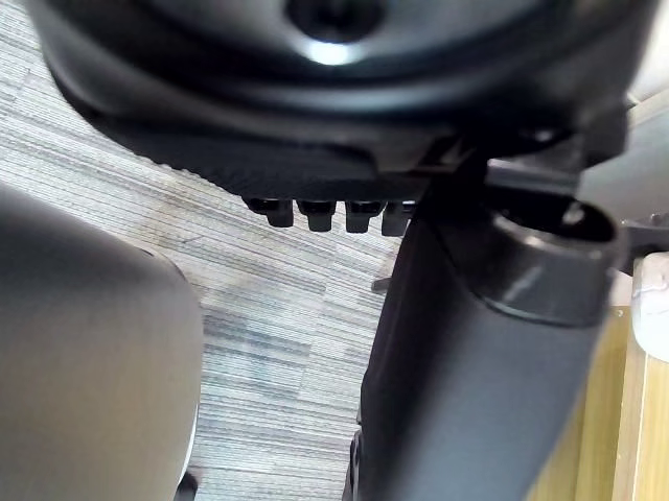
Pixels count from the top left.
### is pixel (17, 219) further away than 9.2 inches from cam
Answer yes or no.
No

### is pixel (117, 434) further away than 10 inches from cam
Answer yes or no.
No

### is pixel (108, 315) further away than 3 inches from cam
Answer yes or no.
Yes

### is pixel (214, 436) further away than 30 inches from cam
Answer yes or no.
No

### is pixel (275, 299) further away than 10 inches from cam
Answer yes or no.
Yes

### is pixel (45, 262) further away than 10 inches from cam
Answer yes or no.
No

